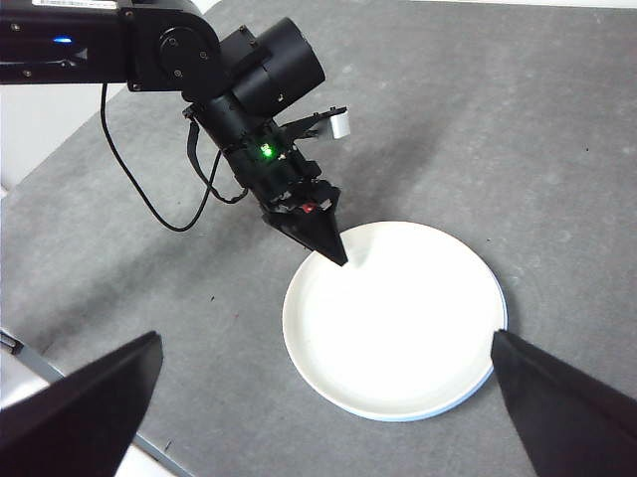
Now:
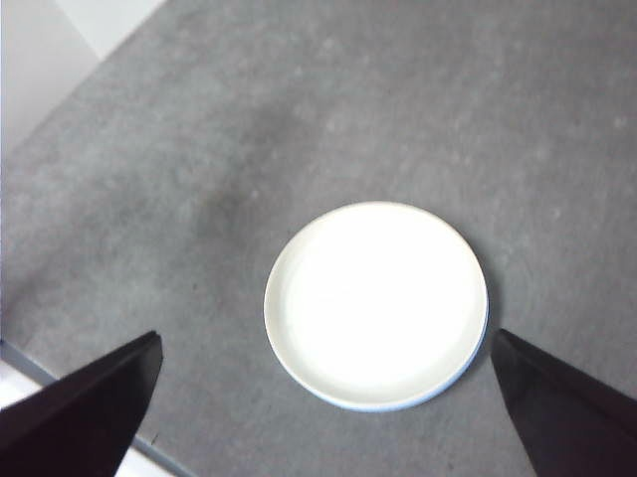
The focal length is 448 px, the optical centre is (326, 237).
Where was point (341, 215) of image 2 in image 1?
[356, 232]
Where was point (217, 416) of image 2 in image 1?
[231, 425]
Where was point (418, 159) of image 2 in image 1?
[432, 181]
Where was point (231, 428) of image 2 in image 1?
[244, 437]
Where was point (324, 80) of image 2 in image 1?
[342, 104]
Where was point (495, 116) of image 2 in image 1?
[507, 142]
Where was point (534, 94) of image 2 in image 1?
[546, 122]
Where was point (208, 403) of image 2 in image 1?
[222, 412]
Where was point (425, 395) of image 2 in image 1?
[436, 409]
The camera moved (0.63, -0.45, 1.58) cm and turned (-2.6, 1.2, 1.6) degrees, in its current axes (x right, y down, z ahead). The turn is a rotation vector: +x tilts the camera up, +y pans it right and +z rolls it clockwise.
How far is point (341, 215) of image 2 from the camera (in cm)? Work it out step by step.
Same point in image 1: (356, 232)
Lens distortion: small
Without the rotation = (356, 232) rotated by (2.6, -1.2, -1.6) degrees = (346, 211)
Shift in x = 346 − 341 = 5 px, too small to triangulate
Depth by eye ≈ 47.7 cm
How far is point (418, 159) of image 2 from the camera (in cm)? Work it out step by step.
Same point in image 1: (432, 181)
Lens distortion: small
Without the rotation = (432, 181) rotated by (2.6, -1.2, -1.6) degrees = (421, 158)
Shift in x = 421 − 418 = 3 px, too small to triangulate
Depth by eye ≈ 51.6 cm
